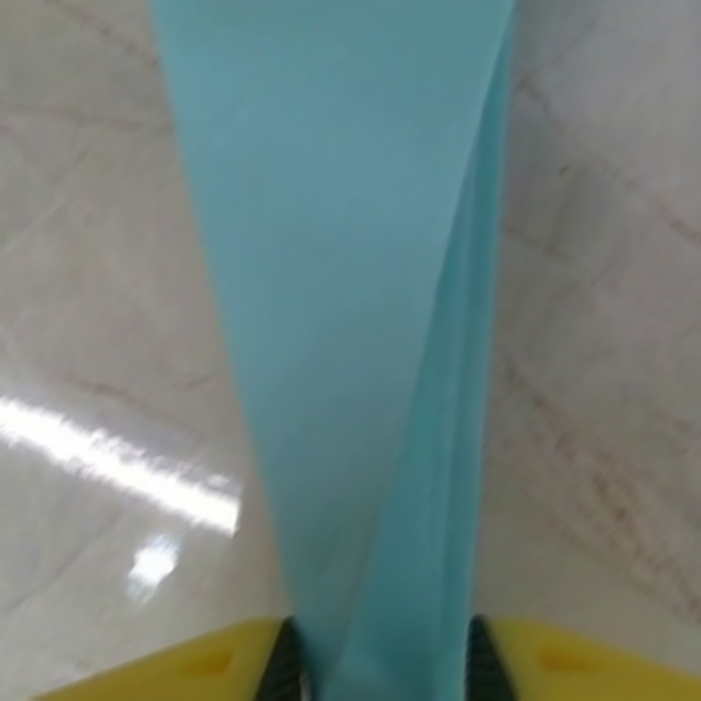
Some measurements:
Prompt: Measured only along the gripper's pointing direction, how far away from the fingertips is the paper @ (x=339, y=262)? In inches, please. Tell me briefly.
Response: 0.8 in in the pointing direction.

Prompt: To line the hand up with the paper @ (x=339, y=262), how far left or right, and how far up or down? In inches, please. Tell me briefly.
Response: Roughly 0.2 in to the left and 1.6 in up.

